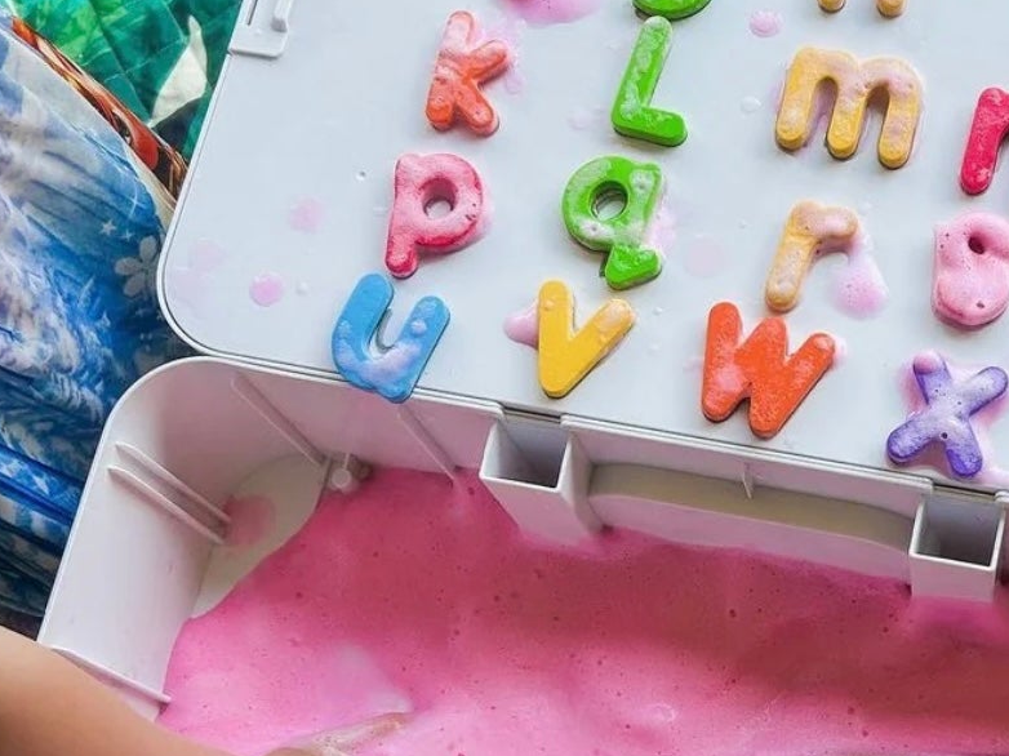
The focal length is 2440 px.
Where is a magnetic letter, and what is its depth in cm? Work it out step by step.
Location: (849, 103)
Opposite edges: (781, 94), (920, 114)
Span in the image = sqrt((920 - 781)^2 + (114 - 94)^2) = 140 px
True span ≈ 4.8 cm
Distance = focal length * true span / span in the image = 2440 * 4.8 / 140 = 83.7 cm
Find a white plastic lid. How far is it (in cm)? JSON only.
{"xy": [961, 38], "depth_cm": 84.6}
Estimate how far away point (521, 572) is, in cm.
89.2
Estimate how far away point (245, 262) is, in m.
0.845
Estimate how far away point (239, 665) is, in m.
0.893
